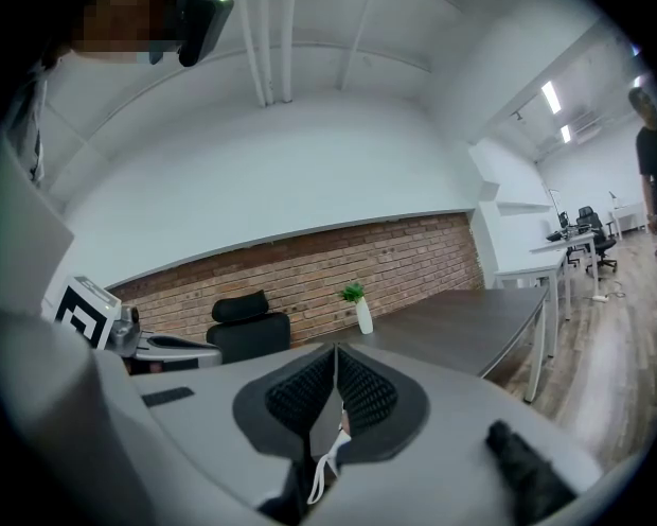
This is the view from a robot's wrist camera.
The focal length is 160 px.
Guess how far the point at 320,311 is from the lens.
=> It's about 1.030 m away.
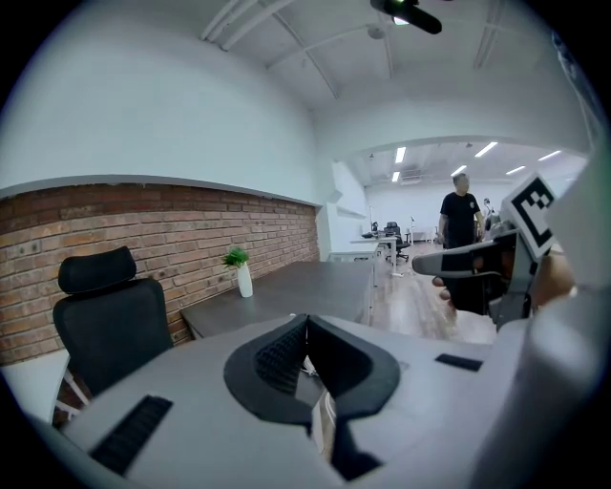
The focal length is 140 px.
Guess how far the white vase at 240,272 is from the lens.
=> It's about 0.751 m away.
